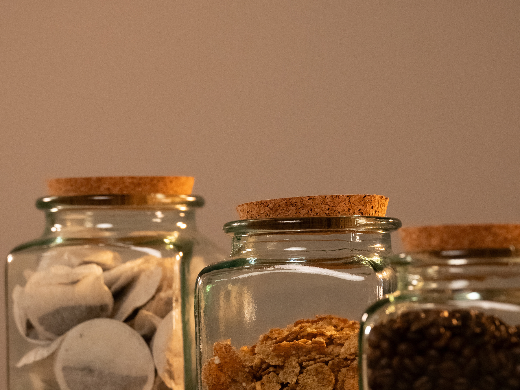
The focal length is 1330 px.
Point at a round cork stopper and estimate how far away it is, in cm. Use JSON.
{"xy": [315, 206], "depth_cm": 69.1}
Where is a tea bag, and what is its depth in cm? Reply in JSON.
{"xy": [104, 367], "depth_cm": 75.1}
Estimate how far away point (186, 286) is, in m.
0.765
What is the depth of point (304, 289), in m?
0.692
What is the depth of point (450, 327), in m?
0.592
